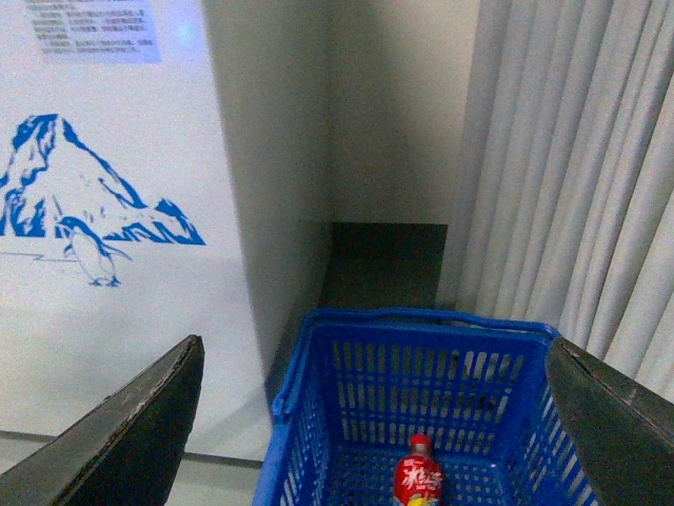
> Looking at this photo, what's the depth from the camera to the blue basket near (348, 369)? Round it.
~0.58 meters
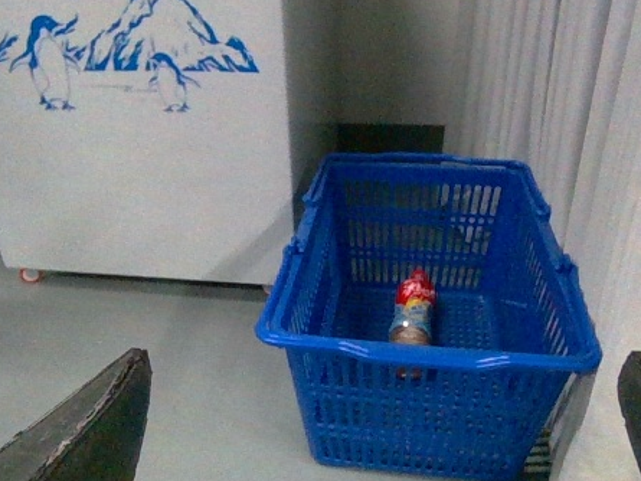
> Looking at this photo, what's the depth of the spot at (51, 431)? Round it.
~0.08 meters
